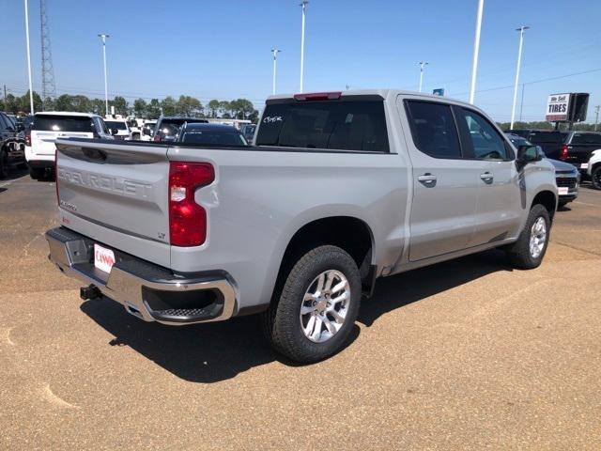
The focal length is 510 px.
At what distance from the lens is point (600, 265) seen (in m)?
6.50

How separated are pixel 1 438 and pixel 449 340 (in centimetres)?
309

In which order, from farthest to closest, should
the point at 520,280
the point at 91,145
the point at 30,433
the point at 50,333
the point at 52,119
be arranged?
the point at 52,119 > the point at 520,280 > the point at 50,333 > the point at 91,145 > the point at 30,433

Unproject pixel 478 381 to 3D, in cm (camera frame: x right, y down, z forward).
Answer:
(120, 105, 340)

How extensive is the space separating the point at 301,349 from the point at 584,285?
3.84 m

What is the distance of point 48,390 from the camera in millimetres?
3111

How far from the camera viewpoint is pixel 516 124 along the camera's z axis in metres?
79.7

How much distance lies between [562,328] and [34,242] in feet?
20.4

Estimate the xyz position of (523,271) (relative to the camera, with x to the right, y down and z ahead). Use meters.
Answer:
(2.72, 0.56, 6.17)

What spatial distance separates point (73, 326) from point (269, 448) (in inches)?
87.4

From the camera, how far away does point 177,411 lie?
295 centimetres

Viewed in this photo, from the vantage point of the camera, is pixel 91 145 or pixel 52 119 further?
pixel 52 119

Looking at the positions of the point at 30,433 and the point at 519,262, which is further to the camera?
the point at 519,262

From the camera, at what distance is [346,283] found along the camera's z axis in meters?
3.68

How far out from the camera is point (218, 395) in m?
3.14

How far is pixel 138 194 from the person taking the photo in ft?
9.62

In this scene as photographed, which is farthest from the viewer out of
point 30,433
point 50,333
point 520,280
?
point 520,280

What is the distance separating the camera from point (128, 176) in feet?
9.86

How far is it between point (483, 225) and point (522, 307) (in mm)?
859

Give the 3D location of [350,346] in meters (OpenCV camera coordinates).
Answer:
(0.39, 0.93, 3.90)

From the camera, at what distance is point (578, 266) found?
643 cm

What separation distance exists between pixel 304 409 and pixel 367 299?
211 centimetres

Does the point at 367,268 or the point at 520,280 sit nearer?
the point at 367,268
